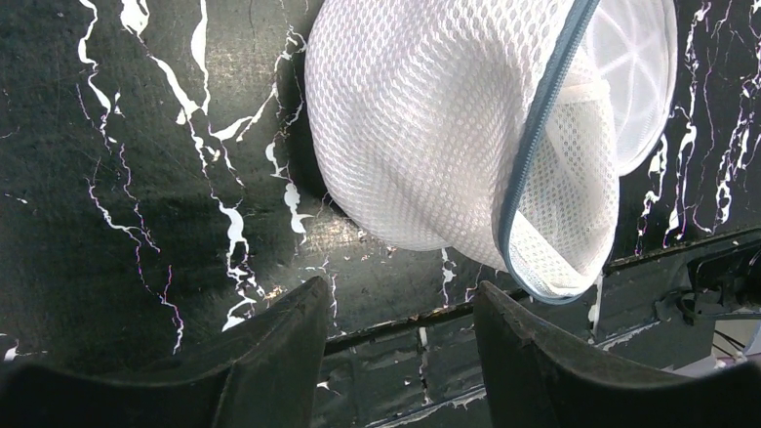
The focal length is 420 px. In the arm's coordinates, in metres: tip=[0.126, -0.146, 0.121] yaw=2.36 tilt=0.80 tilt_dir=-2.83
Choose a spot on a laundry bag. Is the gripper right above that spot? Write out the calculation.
Laundry bag: pixel (490, 103)
Going straight down, the gripper lands at: (320, 237)
Gap right in the image ≈ 0.026 m
Gap up in the image ≈ 0.064 m
Image right, in the arm's axes = (cos(yaw), sin(yaw)) = (cos(2.36), sin(2.36)) = (-0.710, 0.704)
Image up, in the arm's axes = (-sin(yaw), cos(yaw)) = (-0.704, -0.710)
Move = gap right × image right + gap up × image up = 0.026 × (-0.710, 0.704) + 0.064 × (-0.704, -0.710) = (-0.064, -0.027) m
Goal = tip + move = (0.126, -0.146) + (-0.064, -0.027) = (0.062, -0.173) m
Distance to move = √((-0.064)² + (-0.027)²) = 0.069 m
Lined up (within 0.02 m)? 0.069 ≥ 0.02, so no
